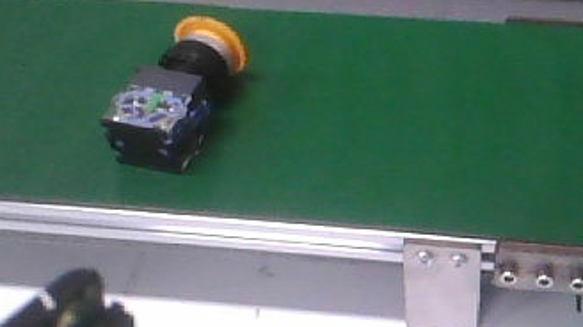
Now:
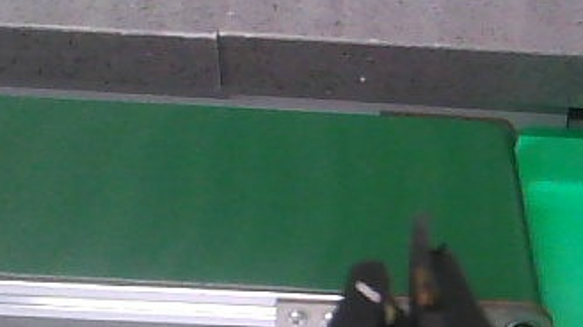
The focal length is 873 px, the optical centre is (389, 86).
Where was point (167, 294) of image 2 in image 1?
[295, 228]
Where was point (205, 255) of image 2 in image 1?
[330, 187]
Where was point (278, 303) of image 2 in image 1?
[405, 242]
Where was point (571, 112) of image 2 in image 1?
out of view
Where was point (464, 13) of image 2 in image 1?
out of view
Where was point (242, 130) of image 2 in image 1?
[362, 42]
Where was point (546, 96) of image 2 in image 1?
out of view
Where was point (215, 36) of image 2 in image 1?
out of view
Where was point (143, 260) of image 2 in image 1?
[269, 192]
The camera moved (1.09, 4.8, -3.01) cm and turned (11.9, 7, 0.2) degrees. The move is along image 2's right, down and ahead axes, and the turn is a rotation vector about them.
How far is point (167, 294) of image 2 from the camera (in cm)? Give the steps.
In image 1: (295, 228)
Lens distortion: small
With the camera's turn undone = (295, 228) rotated by (-11.9, -7, -0.2) degrees = (177, 430)
Disparity in y = 430 - 294 = 136 px
Pixels from centre = 430 - 86 = 344 px
Depth = (focal length * move down - pixels from centre * move ahead) / disparity = (873 * 4.8 - 344 * (-3.01)) / 136 = (4190.4 - (-1035.44)) / 136 = 5225.84 / 136 = 38.4 cm
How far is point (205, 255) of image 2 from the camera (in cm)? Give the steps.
In image 1: (330, 187)
Lens distortion: small
With the camera's turn undone = (330, 187) rotated by (-11.9, -7, -0.2) degrees = (216, 382)
Disparity in y = 382 - 255 = 127 px
Pixels from centre = 382 - 86 = 296 px
Depth = (focal length * move down - pixels from centre * move ahead) / disparity = (873 * 4.8 - 296 * (-3.01)) / 127 = (4190.4 - (-890.96)) / 127 = 5081.36 / 127 = 40.0 cm
